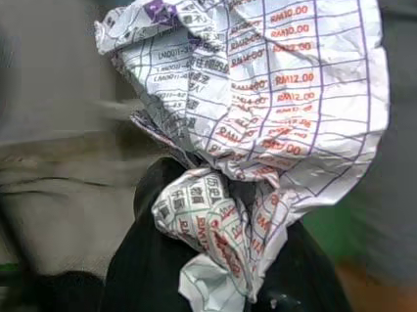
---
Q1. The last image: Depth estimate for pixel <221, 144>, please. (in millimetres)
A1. roughly 65 mm

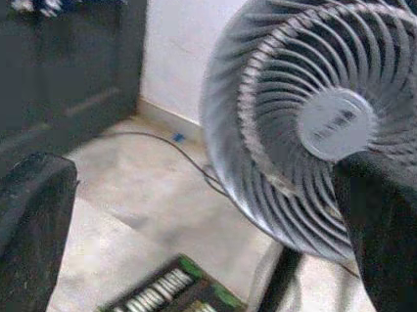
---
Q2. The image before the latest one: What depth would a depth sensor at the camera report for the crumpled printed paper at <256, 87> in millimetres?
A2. roughly 69 mm

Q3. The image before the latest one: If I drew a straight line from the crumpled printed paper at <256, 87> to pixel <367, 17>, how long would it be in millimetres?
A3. roughly 21 mm

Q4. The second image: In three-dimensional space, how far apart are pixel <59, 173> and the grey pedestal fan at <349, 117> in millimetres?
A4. roughly 281 mm

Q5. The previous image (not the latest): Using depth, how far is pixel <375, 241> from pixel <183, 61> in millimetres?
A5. roughly 444 mm

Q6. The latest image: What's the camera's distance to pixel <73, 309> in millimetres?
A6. roughly 865 mm

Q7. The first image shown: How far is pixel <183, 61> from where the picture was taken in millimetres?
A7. roughly 74 mm

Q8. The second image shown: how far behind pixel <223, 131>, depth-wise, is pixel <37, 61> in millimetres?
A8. roughly 609 mm

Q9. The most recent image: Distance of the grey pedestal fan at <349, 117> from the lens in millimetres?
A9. roughly 323 mm

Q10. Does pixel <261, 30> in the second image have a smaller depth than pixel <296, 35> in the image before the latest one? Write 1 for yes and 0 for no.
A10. 0

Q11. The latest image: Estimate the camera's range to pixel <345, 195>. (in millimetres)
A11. roughly 98 mm

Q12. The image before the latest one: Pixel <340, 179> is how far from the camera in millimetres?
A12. roughly 66 mm

